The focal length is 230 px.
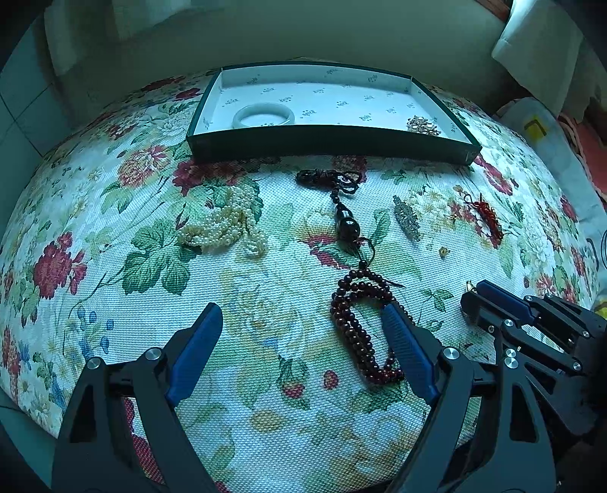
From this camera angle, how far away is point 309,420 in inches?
4.29

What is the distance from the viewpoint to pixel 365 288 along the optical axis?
0.146 meters

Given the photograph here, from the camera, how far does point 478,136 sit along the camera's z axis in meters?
0.295

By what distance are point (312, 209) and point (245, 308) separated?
0.299ft

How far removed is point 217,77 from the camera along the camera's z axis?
26.0cm

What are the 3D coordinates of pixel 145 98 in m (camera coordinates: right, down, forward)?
(-0.324, -0.300, 0.327)

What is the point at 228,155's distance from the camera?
198 millimetres

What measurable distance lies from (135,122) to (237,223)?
280 millimetres

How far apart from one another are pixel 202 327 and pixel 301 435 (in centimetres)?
8.8

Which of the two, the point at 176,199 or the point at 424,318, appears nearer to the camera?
the point at 424,318

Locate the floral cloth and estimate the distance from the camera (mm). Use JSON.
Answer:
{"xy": [266, 379], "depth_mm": 120}

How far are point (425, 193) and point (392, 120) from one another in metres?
0.131

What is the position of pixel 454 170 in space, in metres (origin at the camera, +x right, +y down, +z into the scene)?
(0.182, -0.089, 0.229)

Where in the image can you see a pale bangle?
(264, 114)

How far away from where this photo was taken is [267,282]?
0.151 m

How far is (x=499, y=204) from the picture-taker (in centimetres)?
21.2

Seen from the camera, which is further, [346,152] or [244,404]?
[346,152]

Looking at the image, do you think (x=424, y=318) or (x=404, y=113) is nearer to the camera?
(x=424, y=318)

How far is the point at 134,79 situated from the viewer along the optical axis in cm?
36.2

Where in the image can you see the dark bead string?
[357, 326]
